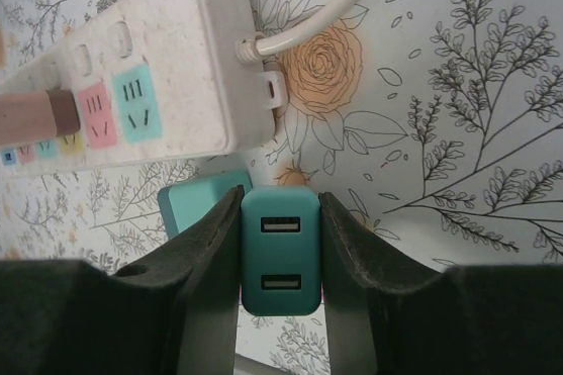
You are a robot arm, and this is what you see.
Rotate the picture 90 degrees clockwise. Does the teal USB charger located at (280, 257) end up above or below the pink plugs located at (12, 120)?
below

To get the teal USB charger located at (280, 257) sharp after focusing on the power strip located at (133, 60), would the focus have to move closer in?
yes

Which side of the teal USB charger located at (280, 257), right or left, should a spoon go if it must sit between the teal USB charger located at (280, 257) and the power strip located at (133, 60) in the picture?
left

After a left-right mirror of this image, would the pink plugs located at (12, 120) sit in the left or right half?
right

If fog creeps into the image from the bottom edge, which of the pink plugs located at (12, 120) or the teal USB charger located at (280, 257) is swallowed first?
the teal USB charger

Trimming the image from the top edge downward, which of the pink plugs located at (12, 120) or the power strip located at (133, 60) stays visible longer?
the pink plugs

